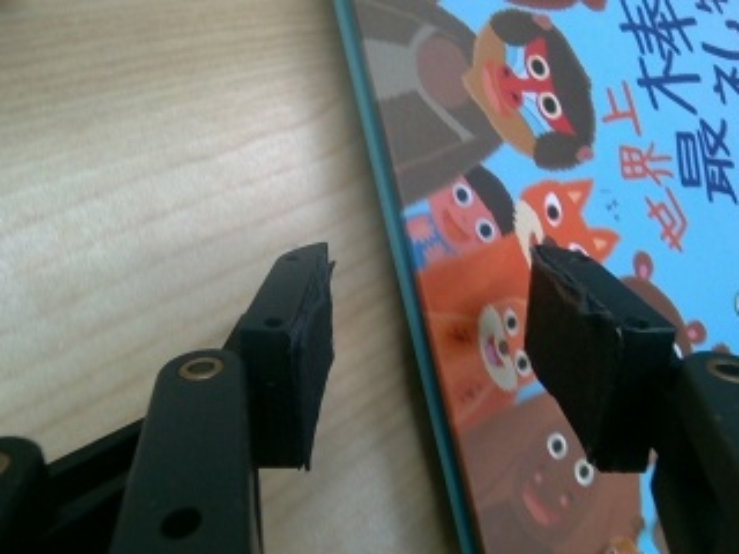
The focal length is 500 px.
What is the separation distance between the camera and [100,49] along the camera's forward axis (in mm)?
111

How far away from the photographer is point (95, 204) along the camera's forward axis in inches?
4.14

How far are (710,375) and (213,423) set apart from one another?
0.065m

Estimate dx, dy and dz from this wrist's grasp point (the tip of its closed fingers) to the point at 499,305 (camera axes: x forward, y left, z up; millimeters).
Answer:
(9, -19, -5)

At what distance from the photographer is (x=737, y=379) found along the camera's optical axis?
0.216 feet

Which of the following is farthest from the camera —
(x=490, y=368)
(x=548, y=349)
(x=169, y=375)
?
(x=490, y=368)

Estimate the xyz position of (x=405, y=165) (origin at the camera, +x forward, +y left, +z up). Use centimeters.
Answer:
(11.9, -0.9, 2.7)

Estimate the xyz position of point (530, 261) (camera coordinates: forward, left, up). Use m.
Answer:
(0.128, -0.041, 0.004)

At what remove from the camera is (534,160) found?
0.137 meters

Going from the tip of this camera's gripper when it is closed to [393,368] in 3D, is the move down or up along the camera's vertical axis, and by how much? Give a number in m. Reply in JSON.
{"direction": "down", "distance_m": 0.021}

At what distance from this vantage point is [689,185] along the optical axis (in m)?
0.164

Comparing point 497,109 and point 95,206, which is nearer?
point 95,206

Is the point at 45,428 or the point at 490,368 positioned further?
the point at 490,368

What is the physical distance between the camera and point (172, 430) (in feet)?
0.191

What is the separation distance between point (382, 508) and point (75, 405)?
0.070 meters

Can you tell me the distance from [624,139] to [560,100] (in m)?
0.027

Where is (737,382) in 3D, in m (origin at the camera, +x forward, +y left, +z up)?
(0.065, -0.049, -0.014)

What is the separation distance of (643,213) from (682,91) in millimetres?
51

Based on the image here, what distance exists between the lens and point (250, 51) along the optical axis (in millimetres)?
124

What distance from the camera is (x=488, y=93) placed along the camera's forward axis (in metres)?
0.134

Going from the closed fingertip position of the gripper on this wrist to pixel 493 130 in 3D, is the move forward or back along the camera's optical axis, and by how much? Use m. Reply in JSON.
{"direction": "forward", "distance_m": 0.021}

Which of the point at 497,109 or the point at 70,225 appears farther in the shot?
the point at 497,109

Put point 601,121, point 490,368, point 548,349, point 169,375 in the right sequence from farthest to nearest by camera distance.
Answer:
point 601,121, point 490,368, point 548,349, point 169,375

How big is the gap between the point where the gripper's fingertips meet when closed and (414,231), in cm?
1.7

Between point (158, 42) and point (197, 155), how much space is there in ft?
0.092

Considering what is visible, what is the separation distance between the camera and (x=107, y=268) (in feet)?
0.342

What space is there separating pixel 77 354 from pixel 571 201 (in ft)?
0.417
